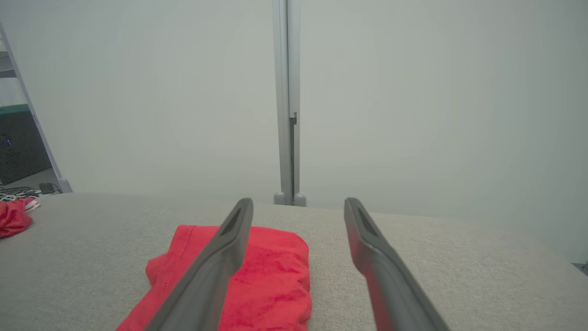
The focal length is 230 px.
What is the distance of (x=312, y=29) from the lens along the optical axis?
564 mm

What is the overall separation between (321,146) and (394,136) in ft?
0.67

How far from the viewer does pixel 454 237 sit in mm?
339

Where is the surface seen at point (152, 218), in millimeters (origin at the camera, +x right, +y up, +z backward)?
(-243, -58, -384)

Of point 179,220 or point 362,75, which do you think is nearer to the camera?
point 179,220

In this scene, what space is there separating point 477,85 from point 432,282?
0.54 m

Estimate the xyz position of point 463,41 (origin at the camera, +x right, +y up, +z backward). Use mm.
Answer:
(393, 332, -509)

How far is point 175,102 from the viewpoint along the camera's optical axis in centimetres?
70.7

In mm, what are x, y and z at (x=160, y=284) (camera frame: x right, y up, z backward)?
(-127, -95, -213)

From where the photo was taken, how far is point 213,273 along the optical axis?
0.07 meters

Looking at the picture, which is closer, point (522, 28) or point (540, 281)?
point (540, 281)

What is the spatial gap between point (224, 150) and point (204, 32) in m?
0.33

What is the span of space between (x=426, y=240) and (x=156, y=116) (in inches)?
32.41

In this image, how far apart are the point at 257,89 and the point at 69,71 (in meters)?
0.66

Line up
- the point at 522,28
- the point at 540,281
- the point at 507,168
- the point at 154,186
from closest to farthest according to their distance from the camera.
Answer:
the point at 540,281, the point at 522,28, the point at 507,168, the point at 154,186

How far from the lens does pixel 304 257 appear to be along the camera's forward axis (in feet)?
0.79

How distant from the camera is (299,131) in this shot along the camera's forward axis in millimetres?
671

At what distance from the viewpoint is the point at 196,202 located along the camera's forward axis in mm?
447

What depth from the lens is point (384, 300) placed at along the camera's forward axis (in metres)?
0.07

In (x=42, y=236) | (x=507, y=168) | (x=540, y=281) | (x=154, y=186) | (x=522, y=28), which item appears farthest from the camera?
(x=154, y=186)

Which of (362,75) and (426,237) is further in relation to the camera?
(362,75)

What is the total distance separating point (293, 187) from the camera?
766 mm

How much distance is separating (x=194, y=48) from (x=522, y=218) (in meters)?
1.06
